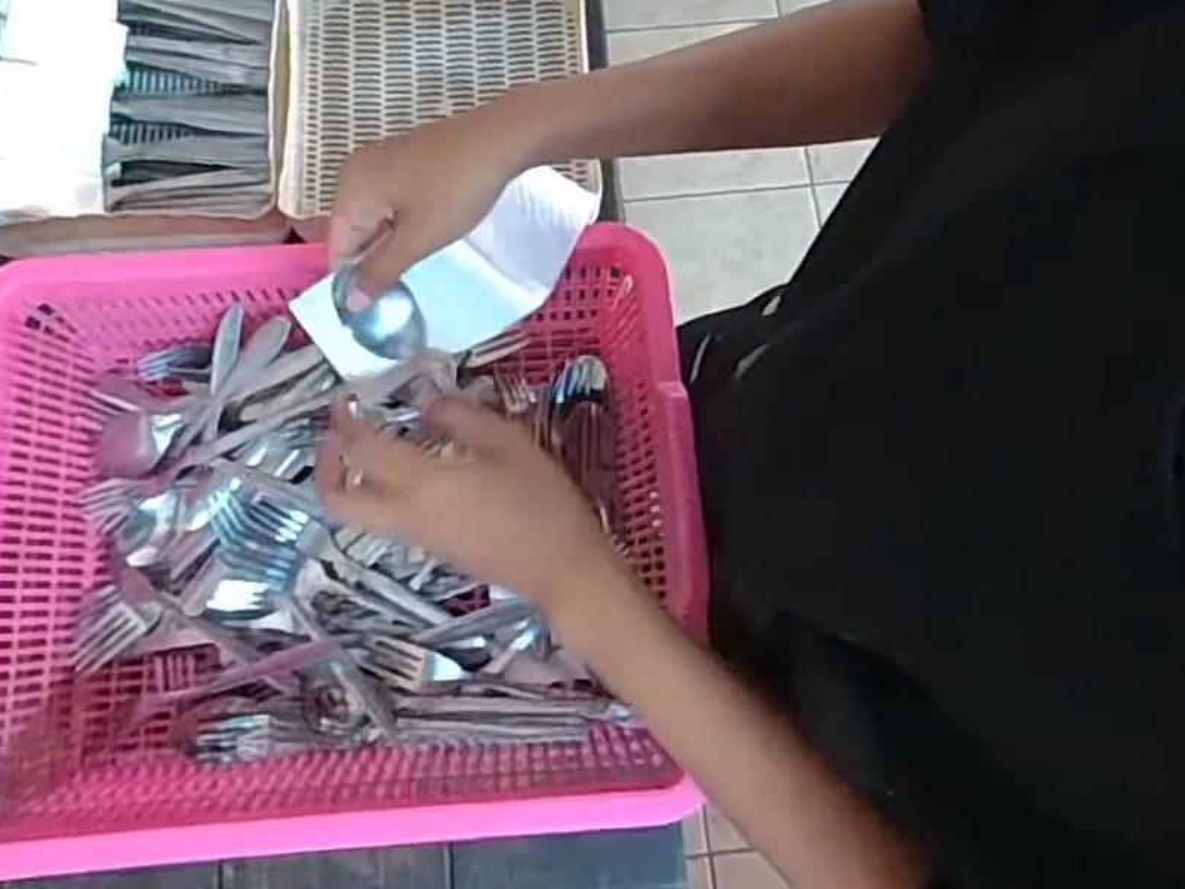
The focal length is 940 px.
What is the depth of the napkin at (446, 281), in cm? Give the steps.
Endpoints: (319, 352), (598, 204)
True size ≈ 17.0 cm
Apparent size = √((598 - 319)² + (352 - 204)²) = 316 px
Distance from the camera = focal length × true size / apparent size = 940 × 17.0 / 316 = 50.6 cm
